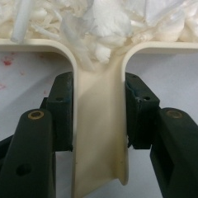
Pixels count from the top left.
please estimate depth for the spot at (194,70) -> Maybe 5.2 in.
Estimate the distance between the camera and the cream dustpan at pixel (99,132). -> 3.5 in or so.
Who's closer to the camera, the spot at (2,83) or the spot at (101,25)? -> It looks like the spot at (101,25) is nearer.
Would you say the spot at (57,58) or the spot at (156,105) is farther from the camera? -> The farther one is the spot at (57,58).
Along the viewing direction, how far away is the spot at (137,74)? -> 4.8 in from the camera.
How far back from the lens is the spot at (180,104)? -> Estimated at 5.1 in.
